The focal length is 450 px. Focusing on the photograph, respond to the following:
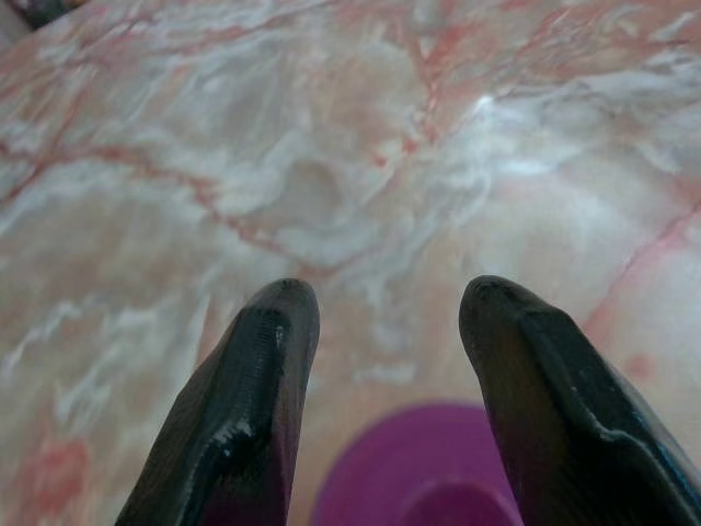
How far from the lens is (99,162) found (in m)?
0.392

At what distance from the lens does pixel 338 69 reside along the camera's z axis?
37.3 centimetres

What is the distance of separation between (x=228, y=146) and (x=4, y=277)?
198 millimetres

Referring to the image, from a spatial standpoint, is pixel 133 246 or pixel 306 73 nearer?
pixel 133 246

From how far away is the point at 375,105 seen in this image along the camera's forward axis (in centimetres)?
33.4

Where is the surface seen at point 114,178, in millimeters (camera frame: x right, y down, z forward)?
(-201, -70, 372)

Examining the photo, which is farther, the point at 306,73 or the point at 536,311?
the point at 306,73

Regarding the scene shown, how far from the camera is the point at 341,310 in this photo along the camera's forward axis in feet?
0.808

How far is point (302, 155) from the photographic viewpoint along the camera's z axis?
325 millimetres

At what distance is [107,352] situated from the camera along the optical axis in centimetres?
27.0

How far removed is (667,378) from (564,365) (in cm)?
16.5

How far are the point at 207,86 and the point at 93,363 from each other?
271 millimetres

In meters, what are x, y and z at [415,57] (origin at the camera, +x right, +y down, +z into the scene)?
(0.051, -0.164, 0.355)

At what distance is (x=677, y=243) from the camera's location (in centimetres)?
21.8

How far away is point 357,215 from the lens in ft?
0.919

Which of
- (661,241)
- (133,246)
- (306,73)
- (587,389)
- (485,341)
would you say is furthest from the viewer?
(306,73)

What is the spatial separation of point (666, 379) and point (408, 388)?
11.2cm

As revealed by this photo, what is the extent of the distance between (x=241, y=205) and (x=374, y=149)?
101mm

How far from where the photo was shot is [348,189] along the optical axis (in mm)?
294

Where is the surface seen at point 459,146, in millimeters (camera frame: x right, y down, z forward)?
(70, -75, 290)

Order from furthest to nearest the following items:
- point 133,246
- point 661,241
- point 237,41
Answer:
point 237,41
point 133,246
point 661,241

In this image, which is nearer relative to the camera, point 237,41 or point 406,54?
point 406,54
